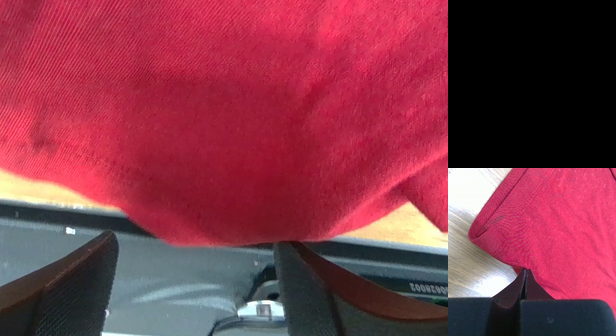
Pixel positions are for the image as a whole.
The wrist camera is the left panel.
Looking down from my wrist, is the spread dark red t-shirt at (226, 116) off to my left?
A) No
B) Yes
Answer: A
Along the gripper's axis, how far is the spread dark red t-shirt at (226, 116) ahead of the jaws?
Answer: 0.009 m.
